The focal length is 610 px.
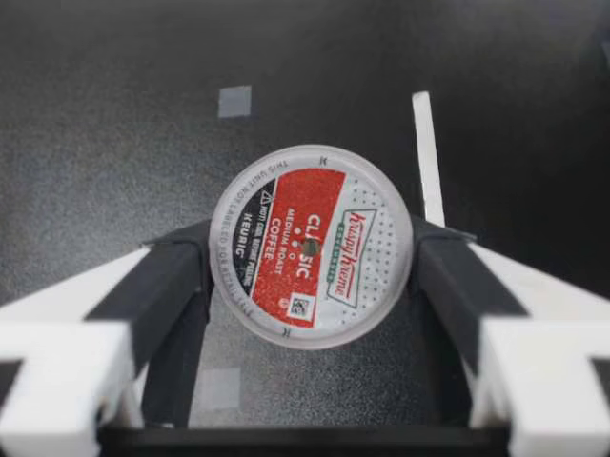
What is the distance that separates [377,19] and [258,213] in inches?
10.75

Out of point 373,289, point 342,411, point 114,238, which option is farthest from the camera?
point 114,238

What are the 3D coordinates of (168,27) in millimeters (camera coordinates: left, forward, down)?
(83, 377, -131)

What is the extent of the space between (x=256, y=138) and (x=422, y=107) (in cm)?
9.0

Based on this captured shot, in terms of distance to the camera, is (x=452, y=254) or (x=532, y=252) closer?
(x=452, y=254)

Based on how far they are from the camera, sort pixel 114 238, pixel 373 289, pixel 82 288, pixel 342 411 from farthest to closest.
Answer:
pixel 114 238
pixel 342 411
pixel 373 289
pixel 82 288

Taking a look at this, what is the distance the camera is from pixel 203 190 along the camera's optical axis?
0.323 m

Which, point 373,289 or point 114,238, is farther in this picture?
point 114,238

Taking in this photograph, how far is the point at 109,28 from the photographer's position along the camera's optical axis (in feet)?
1.266

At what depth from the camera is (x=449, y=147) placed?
30.9cm

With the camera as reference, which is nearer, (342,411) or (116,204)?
(342,411)

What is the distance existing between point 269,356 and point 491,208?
12.7 centimetres

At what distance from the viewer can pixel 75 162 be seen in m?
0.346

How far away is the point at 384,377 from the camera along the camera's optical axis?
26.8 cm

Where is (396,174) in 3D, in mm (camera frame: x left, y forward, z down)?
(-48, 307, -32)

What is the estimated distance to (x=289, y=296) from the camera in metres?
0.111

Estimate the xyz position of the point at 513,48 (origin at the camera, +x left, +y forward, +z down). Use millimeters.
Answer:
(-115, 329, -103)

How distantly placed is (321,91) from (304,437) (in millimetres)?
292

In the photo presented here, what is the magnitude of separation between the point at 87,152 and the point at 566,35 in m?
0.273

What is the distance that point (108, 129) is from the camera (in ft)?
1.153

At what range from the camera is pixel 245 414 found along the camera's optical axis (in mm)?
272

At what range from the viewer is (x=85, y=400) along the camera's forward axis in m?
0.058

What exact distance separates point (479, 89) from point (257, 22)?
0.454ft
